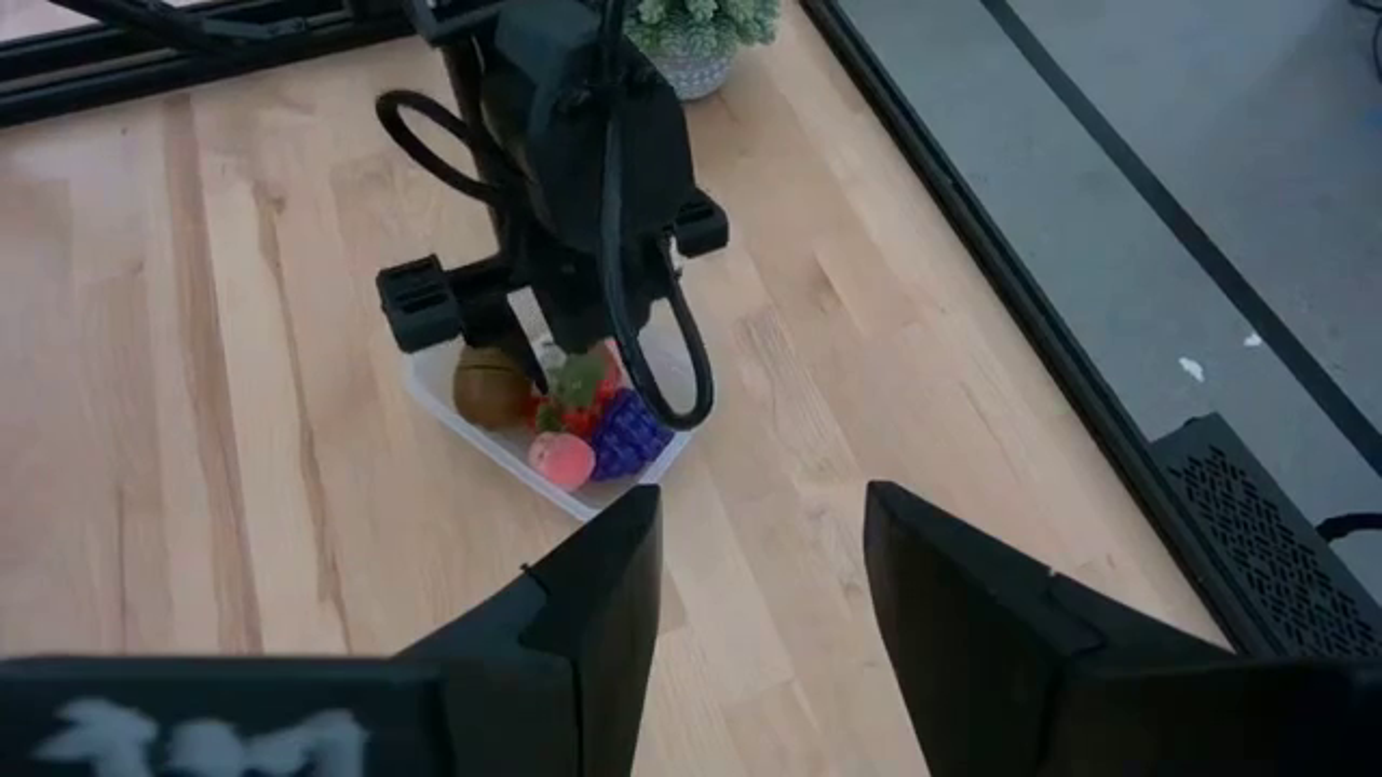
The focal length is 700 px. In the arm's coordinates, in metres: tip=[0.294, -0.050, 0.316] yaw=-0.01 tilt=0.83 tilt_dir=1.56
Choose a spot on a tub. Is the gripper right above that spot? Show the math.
Tub: at (566, 441)
Going straight down, the gripper lands at: (710, 681)
Offset right in the image ≈ -0.084 m
Offset up in the image ≈ 0.127 m
Image right, in the arm's axes = (cos(yaw), sin(yaw)) = (cos(-0.01), sin(-0.01)) = (1.000, -0.010)
Image up, in the arm's axes = (-sin(yaw), cos(yaw)) = (0.010, 1.000)
Move = offset right · image right + offset up · image up = -0.084 · (1.000, -0.010) + 0.127 · (0.010, 1.000) = (-0.083, 0.128) m
New position = tip + move = (0.294, -0.050) + (-0.083, 0.128) = (0.211, 0.078) m
Distance to move = √((-0.083)² + 0.128²) = 0.153 m
Lined up (within 0.02 m)? 0.153 ≥ 0.02, so no
